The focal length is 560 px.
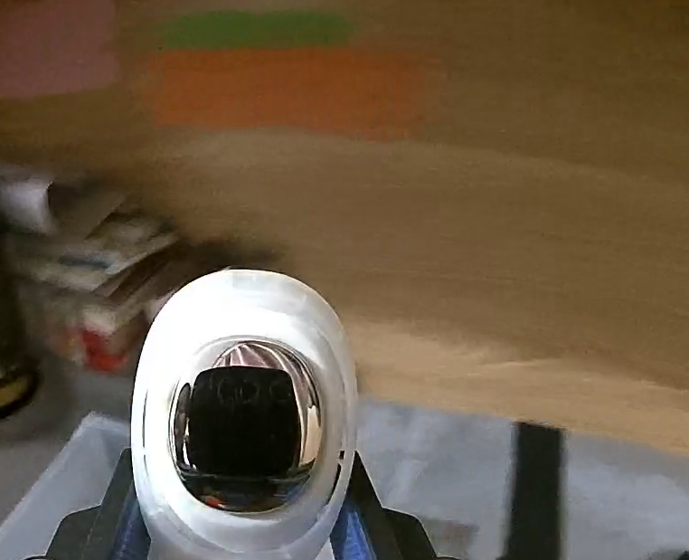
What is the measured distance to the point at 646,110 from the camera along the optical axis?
1.102 feet

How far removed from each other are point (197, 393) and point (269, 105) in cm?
33.9

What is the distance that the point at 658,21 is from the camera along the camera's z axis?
1.005 feet

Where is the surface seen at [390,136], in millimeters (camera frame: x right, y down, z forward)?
(35, -102, 390)

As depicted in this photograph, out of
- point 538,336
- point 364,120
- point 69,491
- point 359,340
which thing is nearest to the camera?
point 69,491

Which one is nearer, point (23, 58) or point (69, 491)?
point (69, 491)

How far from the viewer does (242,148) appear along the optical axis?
1.369ft

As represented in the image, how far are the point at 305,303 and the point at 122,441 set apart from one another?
227 mm

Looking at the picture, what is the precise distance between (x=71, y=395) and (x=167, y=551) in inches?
13.38

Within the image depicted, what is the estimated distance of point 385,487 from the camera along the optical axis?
0.353m

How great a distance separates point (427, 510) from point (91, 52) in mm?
433

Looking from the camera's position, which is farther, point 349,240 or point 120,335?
point 349,240

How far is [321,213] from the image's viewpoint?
1.398ft

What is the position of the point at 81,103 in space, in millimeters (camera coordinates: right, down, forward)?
(-218, -157, 425)

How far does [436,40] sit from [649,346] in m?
0.281

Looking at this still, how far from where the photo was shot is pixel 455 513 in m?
0.337

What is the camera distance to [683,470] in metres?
0.344

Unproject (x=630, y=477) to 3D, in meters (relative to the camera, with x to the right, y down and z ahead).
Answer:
(0.215, 0.134, 0.351)

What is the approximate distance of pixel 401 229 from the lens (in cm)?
41.7

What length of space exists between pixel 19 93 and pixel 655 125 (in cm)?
52.4

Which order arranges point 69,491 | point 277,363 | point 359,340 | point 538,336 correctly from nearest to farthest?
point 277,363, point 69,491, point 538,336, point 359,340

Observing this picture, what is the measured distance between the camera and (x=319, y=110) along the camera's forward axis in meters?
0.392

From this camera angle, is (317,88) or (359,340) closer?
(317,88)
